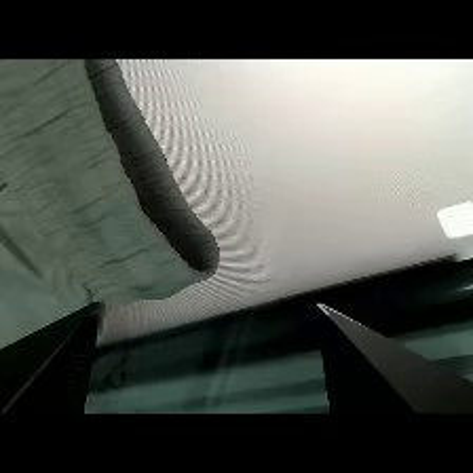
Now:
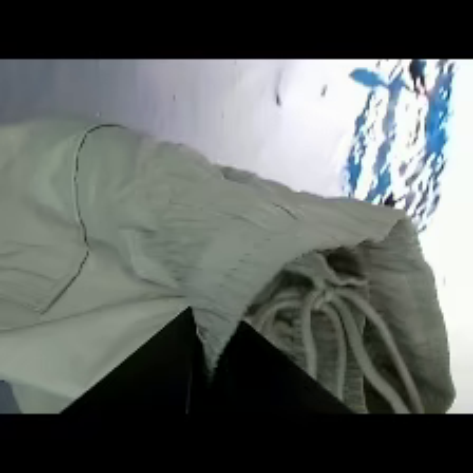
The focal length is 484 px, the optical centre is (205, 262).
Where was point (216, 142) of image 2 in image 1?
out of view
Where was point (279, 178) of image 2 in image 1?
out of view
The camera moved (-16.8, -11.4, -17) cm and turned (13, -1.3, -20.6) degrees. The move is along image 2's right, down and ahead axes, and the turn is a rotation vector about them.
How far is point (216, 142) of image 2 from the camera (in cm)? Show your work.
Match in image 1: out of view, so can't triangulate
Estimated depth ≈ 35.3 cm
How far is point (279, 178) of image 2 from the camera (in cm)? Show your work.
Match in image 1: out of view, so can't triangulate
Estimated depth ≈ 33.5 cm
